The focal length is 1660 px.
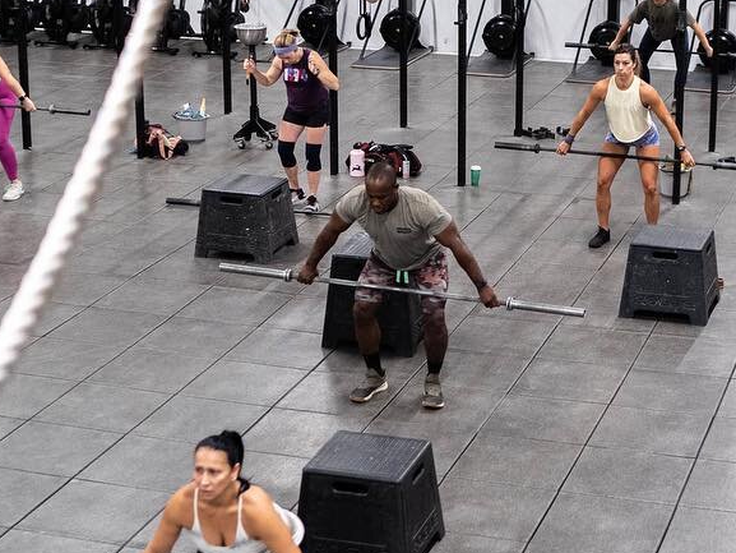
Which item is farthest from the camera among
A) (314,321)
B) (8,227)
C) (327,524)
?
(8,227)

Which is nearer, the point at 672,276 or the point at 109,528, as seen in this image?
the point at 109,528

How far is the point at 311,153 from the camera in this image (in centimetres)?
1137

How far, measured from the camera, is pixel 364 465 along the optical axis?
6.65 meters

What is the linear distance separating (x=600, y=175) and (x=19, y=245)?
3738mm

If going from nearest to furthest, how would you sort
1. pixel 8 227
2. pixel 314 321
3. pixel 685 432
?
pixel 685 432 → pixel 314 321 → pixel 8 227

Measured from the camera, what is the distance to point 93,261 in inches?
419

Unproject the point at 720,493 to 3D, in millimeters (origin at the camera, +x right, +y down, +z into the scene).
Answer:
(1560, 963, 7334)

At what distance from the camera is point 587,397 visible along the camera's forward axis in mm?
8384

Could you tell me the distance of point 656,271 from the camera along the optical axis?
9.36 m

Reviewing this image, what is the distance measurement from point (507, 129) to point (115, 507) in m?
7.06

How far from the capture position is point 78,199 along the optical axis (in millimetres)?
1458

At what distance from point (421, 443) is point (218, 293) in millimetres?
3369

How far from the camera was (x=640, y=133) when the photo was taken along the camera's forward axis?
10.3m

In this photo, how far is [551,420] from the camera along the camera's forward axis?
8.11 meters

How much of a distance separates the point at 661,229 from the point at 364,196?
247 centimetres

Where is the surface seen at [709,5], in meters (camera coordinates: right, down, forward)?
(3.36, -2.66, 15.98)

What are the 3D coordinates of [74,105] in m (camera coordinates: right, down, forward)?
(-2.54, -1.49, 14.66)

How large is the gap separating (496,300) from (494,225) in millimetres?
3565

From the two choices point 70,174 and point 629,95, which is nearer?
point 629,95

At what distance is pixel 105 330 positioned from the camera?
943 cm

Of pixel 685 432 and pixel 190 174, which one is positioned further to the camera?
pixel 190 174

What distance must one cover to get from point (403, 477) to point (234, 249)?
410 cm
